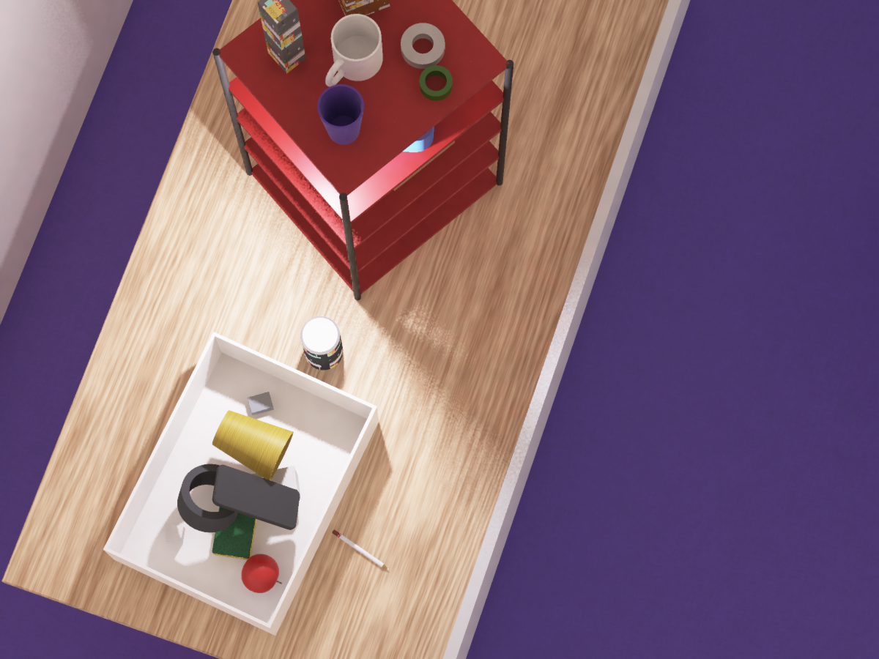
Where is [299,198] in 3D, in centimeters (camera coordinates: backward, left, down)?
(-354.6, 23.3, -22.0)

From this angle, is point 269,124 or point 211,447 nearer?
point 269,124

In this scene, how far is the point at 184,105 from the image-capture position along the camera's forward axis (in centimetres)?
440.2

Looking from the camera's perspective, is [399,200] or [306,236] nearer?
[399,200]

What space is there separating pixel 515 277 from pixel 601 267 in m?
0.678

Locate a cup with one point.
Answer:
(341, 113)

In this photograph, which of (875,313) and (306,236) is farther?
(875,313)

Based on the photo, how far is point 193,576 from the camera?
11.613 feet

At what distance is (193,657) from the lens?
4.125 metres

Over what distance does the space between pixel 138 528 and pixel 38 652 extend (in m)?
0.697

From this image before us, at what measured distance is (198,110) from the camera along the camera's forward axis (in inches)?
147.36

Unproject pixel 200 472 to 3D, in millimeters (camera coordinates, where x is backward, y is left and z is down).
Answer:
(-3500, 394, 236)

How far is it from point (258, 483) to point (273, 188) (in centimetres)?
54.9

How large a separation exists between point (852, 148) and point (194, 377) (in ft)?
5.229

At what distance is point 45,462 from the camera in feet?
13.842

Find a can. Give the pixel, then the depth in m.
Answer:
(321, 343), 3.515 m

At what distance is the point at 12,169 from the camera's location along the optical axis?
4.030 meters

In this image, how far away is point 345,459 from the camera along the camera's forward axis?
11.771 ft

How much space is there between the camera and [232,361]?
11.907ft
